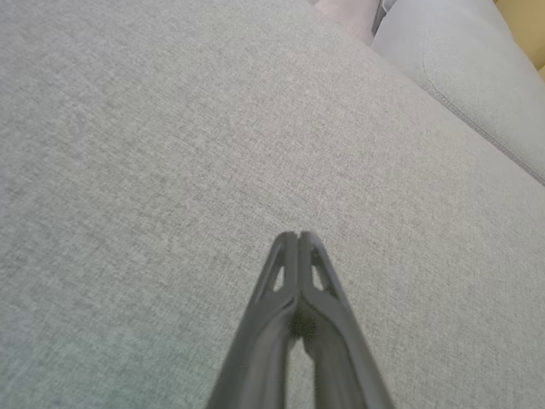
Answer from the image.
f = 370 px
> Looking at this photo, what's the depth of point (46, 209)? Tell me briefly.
0.135 m, roughly.
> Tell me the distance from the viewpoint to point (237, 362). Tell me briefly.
Around 0.065 m.
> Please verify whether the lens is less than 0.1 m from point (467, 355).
No.
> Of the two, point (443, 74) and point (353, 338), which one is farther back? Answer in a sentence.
I'd go with point (443, 74).
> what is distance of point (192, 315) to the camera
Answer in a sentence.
That's 0.137 m.
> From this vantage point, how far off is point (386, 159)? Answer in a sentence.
The depth is 0.246 m.
